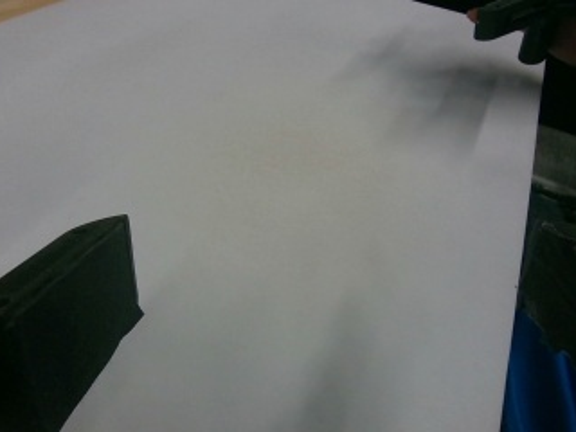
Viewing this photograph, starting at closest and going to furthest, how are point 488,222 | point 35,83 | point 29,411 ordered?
point 29,411, point 488,222, point 35,83

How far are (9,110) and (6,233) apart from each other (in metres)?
0.126

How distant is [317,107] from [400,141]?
0.076 meters

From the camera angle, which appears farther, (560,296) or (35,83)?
(35,83)

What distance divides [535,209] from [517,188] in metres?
0.094

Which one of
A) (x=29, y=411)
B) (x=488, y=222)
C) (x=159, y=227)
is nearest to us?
(x=29, y=411)

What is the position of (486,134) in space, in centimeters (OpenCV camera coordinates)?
(16.8, -6.9, 32.8)

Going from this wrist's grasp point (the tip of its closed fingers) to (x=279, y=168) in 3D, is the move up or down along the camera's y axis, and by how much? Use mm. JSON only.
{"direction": "up", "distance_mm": 42}

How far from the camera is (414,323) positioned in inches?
8.20

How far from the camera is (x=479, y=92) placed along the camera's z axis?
1.217ft

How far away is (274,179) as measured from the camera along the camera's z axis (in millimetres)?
272

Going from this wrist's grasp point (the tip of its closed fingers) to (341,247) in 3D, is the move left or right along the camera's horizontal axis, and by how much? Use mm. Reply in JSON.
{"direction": "right", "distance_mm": 22}

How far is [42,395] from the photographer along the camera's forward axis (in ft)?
0.202

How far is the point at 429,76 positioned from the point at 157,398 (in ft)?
1.193

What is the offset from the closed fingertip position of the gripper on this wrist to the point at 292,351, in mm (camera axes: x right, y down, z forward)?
(-8, 59, 79)

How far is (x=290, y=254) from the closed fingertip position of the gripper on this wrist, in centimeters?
11.9

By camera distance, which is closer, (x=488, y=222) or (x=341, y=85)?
(x=488, y=222)

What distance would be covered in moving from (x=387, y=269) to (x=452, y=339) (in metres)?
0.051

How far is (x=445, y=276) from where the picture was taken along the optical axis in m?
0.230

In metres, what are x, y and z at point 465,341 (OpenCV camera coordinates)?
(0.093, 0.066, 0.204)

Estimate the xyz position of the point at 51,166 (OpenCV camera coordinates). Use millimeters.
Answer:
(-159, -33, 261)

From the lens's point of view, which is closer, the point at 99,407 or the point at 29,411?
the point at 29,411

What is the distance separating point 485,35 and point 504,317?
19.4 centimetres

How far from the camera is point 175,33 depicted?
1.319ft

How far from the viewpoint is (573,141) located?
126.8cm

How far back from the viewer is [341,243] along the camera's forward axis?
23.9 cm

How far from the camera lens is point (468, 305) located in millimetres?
218
